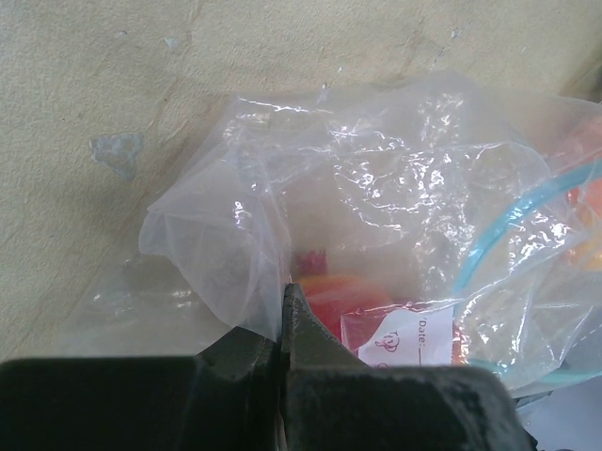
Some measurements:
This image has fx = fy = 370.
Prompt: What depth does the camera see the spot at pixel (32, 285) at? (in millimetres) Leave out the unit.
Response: 133

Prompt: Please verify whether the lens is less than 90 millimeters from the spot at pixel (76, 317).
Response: nope

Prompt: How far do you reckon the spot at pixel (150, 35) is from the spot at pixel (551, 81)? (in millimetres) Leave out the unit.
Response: 250

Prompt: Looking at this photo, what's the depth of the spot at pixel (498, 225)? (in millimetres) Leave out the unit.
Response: 240

